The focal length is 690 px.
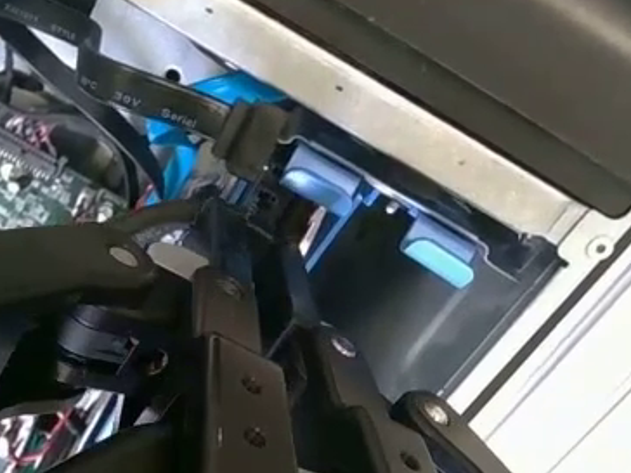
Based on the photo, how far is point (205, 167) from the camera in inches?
7.66

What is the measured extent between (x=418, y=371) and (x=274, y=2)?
0.11 m

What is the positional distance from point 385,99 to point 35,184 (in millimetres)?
209

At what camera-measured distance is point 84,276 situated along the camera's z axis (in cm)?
9.7

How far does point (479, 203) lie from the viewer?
142mm

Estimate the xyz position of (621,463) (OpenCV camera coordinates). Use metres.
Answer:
(0.155, 0.116, 0.365)

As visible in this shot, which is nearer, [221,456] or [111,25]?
[221,456]

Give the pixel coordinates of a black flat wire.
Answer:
(250, 127)

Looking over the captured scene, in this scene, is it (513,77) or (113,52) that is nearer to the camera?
(513,77)

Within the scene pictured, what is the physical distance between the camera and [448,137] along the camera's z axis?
0.14 m

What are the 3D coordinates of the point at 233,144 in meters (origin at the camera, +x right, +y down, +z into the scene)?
(-0.015, -0.016, 0.123)

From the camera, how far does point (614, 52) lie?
13.3 cm

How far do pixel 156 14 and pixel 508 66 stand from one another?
65 mm

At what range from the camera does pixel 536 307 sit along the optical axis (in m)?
0.15

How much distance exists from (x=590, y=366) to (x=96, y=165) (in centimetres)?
25.2

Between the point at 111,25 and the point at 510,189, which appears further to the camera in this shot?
the point at 111,25

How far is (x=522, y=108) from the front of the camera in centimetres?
13.4

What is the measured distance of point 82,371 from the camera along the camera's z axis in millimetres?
104
